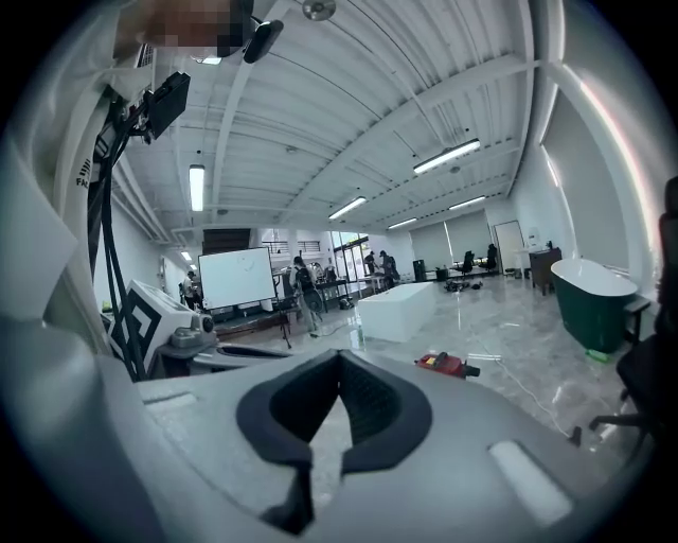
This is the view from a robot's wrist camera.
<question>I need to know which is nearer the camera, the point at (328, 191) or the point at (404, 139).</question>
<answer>The point at (404, 139)</answer>
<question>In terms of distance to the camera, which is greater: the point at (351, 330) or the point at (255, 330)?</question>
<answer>The point at (255, 330)</answer>
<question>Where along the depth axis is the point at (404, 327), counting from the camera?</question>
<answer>About 1.91 m</answer>
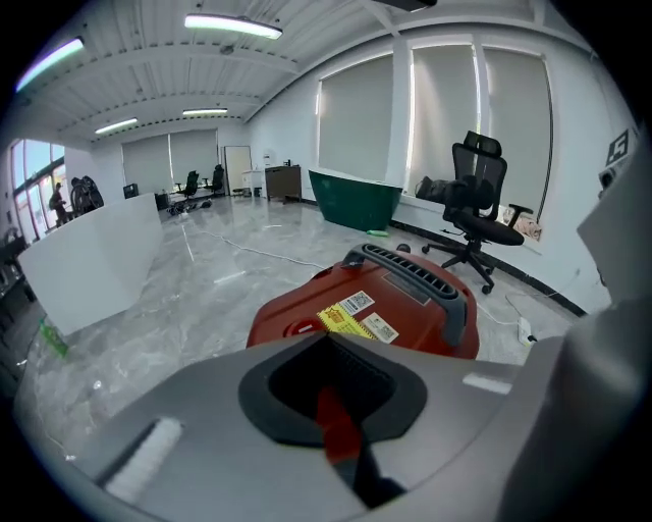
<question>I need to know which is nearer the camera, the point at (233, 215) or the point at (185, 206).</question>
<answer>The point at (233, 215)</answer>
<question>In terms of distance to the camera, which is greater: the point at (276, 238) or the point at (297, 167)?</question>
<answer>The point at (297, 167)</answer>
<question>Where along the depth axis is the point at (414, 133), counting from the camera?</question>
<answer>About 1.47 m</answer>
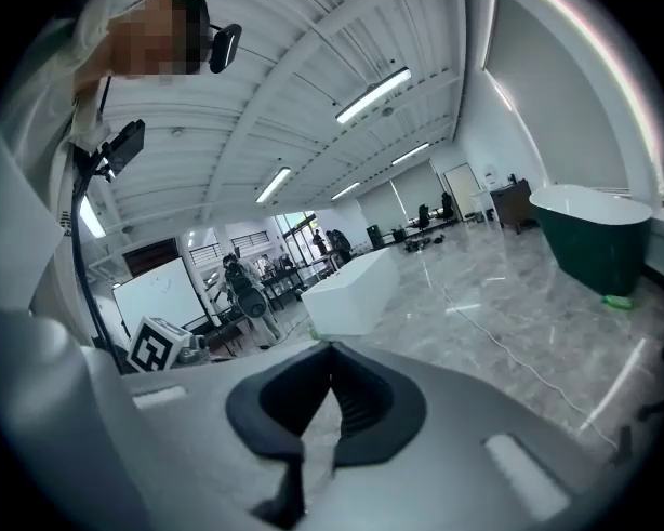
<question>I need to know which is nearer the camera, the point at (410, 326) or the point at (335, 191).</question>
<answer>The point at (410, 326)</answer>
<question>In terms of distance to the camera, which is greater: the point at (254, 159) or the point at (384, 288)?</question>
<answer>The point at (254, 159)</answer>
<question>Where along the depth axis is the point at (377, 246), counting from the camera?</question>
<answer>About 5.11 m</answer>
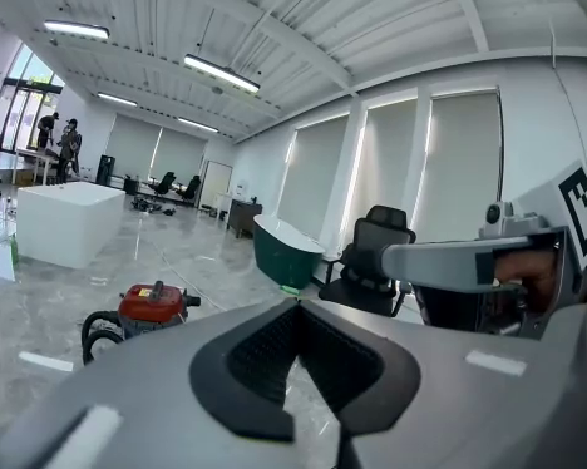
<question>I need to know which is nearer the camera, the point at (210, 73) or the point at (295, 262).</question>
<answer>The point at (295, 262)</answer>
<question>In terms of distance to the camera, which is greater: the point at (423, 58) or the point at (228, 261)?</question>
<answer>The point at (228, 261)</answer>
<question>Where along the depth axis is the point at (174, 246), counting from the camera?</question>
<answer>About 2.48 m</answer>
